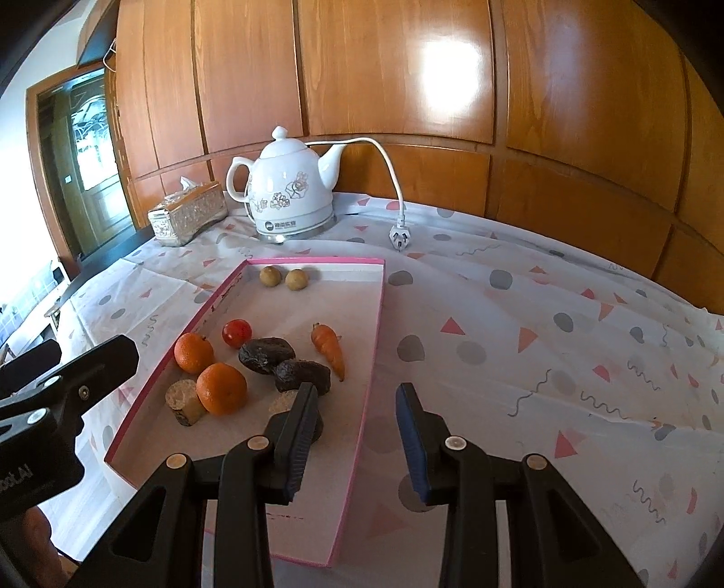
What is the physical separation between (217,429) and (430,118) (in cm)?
52.4

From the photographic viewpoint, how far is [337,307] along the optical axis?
29.7 centimetres

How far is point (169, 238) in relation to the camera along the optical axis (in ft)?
1.656

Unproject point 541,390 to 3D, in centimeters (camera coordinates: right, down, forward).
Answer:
(17.0, 6.8, 20.8)

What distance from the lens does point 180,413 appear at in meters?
0.179

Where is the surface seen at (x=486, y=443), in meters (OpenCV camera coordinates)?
(0.097, 0.095, 0.176)

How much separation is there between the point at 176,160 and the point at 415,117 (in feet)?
2.672

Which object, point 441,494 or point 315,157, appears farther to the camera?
point 315,157

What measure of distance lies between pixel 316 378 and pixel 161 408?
15.7cm

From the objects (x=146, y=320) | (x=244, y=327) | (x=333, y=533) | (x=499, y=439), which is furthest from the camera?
(x=146, y=320)

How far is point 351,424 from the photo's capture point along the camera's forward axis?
192 mm

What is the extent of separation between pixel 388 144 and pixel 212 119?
51.9 cm

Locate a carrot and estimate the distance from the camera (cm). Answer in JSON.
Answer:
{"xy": [330, 349], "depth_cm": 23.5}

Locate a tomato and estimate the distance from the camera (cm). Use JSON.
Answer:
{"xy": [237, 334], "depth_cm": 24.7}

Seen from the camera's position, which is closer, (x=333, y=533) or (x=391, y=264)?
(x=333, y=533)

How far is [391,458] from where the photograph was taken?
0.569 feet

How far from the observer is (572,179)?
0.316 meters

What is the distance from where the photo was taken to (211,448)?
17.6 cm

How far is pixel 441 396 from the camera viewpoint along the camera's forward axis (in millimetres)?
210
